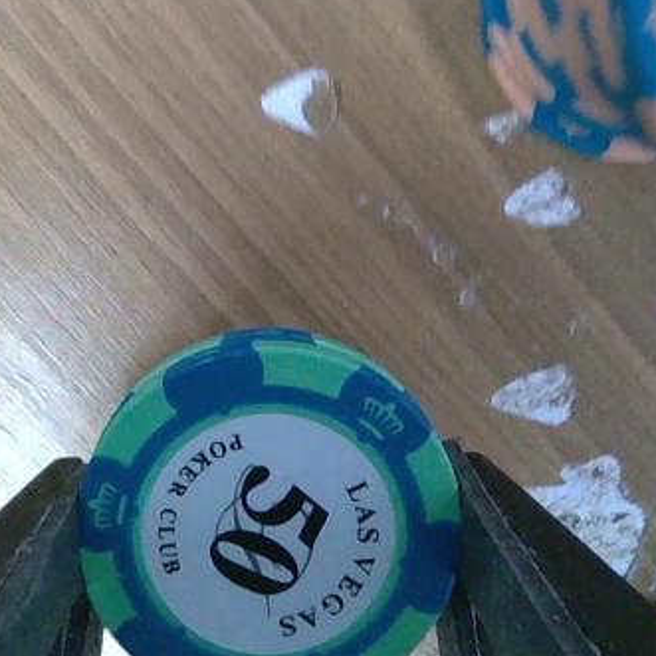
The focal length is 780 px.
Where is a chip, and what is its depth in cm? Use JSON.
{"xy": [272, 496], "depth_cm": 7.9}
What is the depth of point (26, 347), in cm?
10.7
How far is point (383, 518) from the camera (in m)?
0.08
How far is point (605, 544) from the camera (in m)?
0.11
